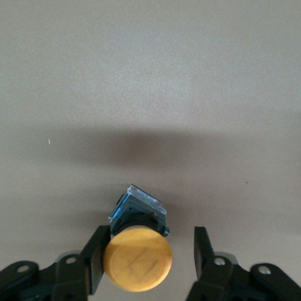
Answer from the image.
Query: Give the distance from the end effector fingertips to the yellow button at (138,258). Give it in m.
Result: 0.041m
